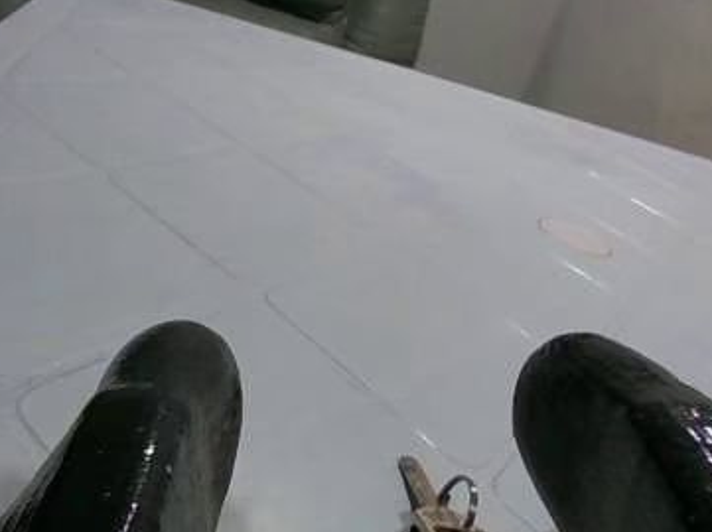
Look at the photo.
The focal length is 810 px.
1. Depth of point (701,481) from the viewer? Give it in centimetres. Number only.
6.9
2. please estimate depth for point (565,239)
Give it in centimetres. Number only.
50.7
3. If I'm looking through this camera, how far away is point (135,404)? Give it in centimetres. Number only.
7.4
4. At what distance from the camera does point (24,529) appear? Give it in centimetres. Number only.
6.1
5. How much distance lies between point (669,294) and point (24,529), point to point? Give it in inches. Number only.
18.3
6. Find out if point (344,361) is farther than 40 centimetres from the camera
no
